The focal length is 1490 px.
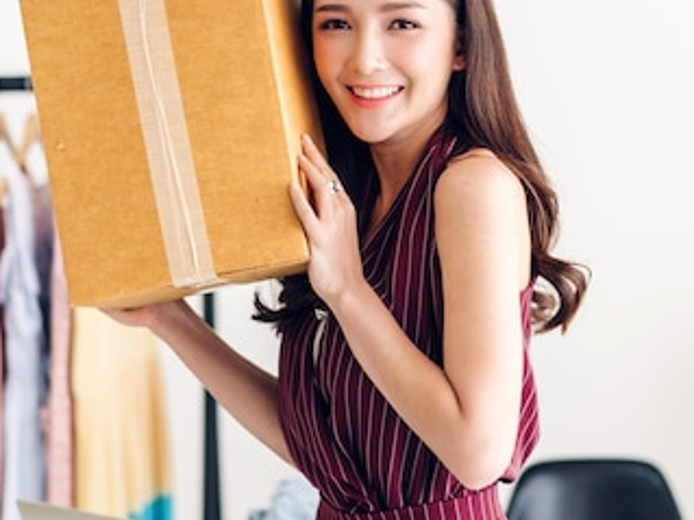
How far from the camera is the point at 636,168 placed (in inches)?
141

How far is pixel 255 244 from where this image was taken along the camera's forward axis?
155 cm

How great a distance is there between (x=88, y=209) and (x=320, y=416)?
1.12 feet

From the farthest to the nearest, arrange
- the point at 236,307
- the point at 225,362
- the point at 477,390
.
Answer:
the point at 236,307, the point at 225,362, the point at 477,390

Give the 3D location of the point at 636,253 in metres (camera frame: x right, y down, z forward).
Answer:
(0.70, -0.02, 3.60)

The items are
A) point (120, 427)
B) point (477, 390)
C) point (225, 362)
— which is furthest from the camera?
point (120, 427)

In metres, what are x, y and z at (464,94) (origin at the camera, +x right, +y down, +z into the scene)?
(0.13, -0.18, 1.63)

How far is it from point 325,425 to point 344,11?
0.45 m

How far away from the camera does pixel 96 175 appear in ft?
5.31

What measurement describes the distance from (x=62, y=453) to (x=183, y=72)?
1612mm

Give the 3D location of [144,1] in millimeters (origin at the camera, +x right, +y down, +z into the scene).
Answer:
(-213, -273, 1576)

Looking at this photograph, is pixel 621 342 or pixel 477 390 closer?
pixel 477 390

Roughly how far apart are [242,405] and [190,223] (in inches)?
14.4

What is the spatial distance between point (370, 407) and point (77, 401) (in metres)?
1.54

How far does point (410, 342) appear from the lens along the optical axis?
1.53 m

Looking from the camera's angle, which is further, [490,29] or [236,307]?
[236,307]

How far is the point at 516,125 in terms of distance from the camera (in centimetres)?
162

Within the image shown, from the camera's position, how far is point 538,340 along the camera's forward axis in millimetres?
3682

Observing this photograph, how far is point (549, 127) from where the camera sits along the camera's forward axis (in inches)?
141

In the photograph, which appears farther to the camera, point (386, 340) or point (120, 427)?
point (120, 427)

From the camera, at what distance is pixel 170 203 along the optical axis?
1.57 m

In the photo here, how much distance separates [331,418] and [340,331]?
0.10 m

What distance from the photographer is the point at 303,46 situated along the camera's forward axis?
168cm
